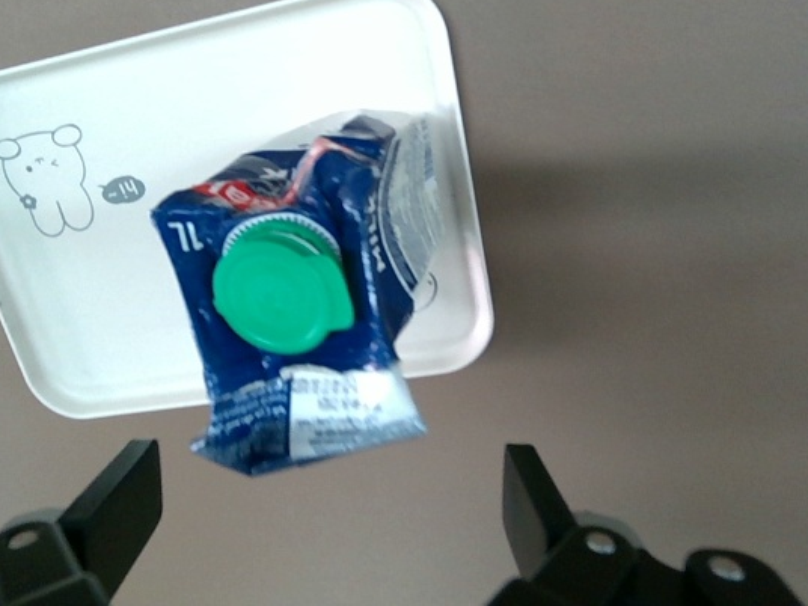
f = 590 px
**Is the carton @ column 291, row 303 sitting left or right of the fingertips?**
left

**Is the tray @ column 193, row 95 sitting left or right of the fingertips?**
left

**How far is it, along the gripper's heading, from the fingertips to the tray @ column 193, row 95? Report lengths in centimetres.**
17 centimetres

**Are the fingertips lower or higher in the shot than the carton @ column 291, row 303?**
lower

